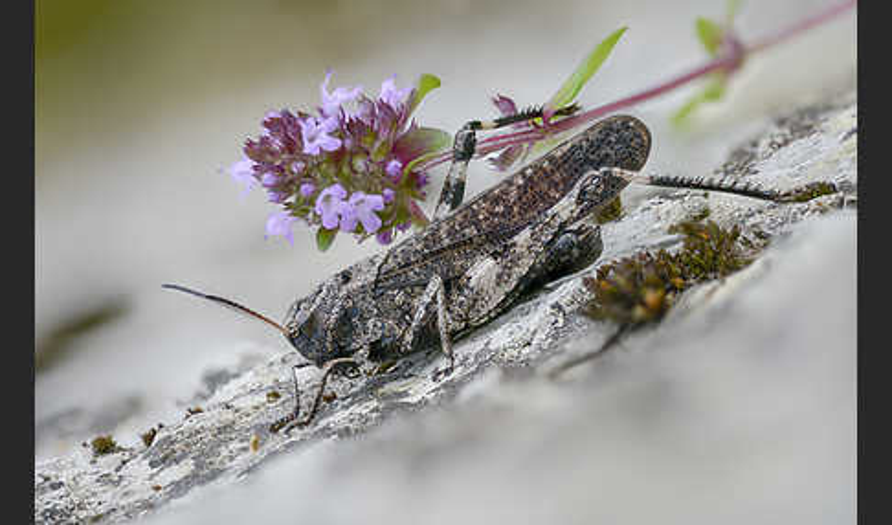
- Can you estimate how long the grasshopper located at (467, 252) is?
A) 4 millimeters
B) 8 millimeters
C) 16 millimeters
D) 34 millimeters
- D)
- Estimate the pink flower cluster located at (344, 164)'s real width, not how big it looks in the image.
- 16 millimeters.
